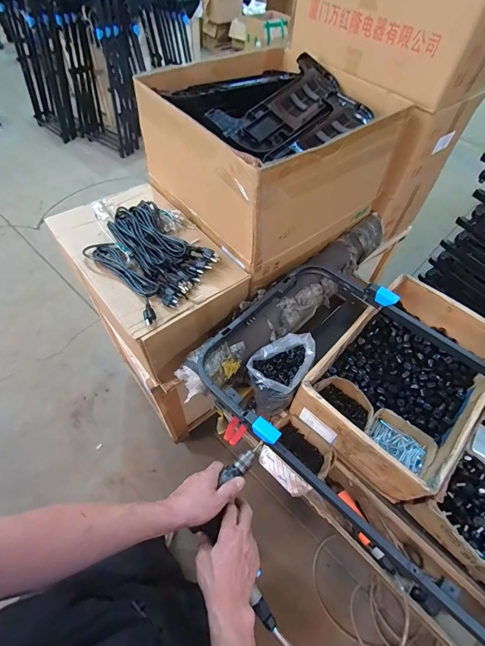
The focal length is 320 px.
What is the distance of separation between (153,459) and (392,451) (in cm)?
104.1

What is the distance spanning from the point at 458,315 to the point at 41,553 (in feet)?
3.53

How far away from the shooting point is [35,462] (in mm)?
1410

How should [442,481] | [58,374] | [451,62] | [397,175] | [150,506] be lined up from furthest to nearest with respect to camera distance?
1. [58,374]
2. [397,175]
3. [451,62]
4. [442,481]
5. [150,506]

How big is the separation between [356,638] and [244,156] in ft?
5.01

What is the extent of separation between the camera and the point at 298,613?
1189mm

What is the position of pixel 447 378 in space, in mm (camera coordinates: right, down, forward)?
(583, 157, 905)

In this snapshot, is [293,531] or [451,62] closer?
[451,62]

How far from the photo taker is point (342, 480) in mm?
833

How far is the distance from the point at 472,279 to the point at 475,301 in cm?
11.3

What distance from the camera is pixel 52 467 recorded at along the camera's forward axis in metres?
1.40

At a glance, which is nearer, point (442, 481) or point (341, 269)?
point (442, 481)

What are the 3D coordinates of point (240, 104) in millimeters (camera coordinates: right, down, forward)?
(-4, -584, 873)

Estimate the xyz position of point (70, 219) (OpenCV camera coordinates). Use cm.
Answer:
(-51.3, -30.9, 97.0)

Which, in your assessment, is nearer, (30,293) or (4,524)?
(4,524)

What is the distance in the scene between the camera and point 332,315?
3.829 ft

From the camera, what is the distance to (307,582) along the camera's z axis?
123.0cm

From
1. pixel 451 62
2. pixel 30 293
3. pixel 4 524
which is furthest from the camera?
pixel 30 293

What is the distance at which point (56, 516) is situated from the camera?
0.42 metres

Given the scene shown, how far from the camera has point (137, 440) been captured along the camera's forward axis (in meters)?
1.47

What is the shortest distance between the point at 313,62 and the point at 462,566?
1406mm

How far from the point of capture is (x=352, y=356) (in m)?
0.95

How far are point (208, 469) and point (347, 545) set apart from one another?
1027 millimetres
